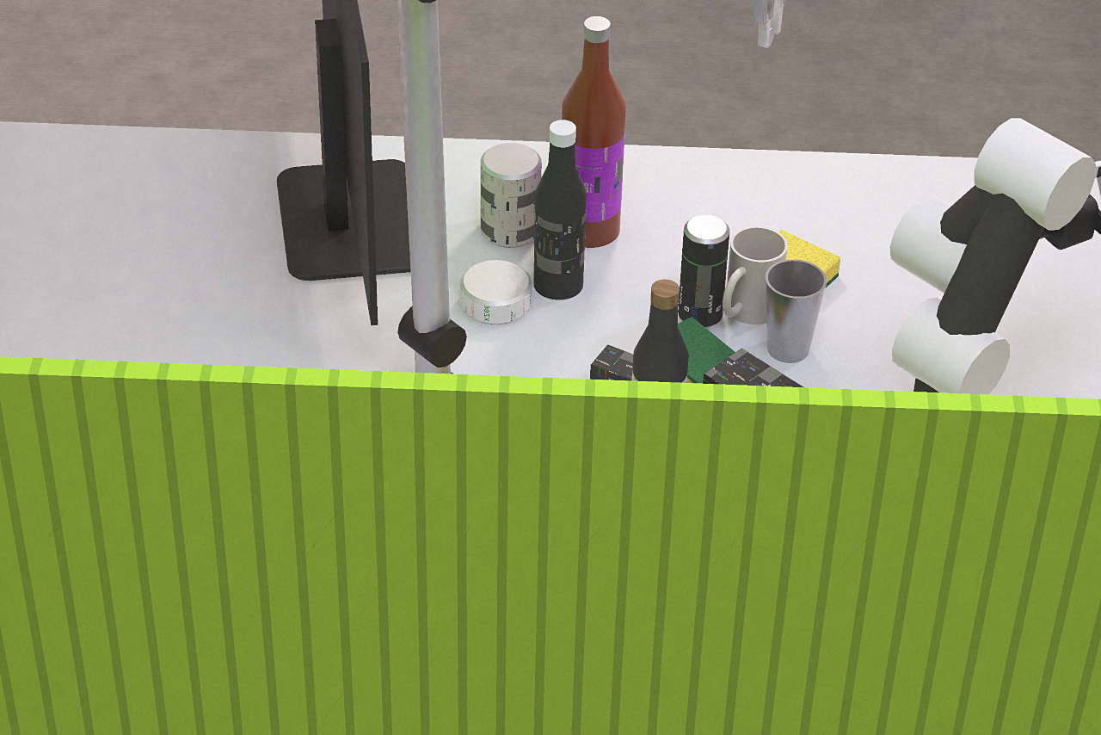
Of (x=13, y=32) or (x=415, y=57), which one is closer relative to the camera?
(x=415, y=57)

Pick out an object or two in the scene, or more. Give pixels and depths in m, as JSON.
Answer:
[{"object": "can", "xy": [508, 194], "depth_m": 2.980}]

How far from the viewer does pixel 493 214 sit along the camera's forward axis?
300.9cm

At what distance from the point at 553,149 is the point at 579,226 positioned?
0.11m

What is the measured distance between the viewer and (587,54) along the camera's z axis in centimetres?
288.7

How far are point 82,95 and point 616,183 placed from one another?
6.300ft

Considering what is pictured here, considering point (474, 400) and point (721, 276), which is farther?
point (721, 276)

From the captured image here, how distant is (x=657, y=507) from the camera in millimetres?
2064

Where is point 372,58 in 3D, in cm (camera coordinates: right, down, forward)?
(-33.9, -59.1, 475.0)

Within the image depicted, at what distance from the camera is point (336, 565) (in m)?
2.12

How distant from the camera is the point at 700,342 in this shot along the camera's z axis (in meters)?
2.86

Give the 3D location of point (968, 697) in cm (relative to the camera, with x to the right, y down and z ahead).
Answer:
(37.1, 29.3, 220.6)

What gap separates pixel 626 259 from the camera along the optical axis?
3.03 metres

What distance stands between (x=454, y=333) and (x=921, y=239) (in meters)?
0.52

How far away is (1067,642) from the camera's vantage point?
2154mm

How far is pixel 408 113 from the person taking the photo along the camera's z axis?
2522 millimetres

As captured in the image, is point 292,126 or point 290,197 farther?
point 292,126

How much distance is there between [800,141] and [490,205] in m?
1.68
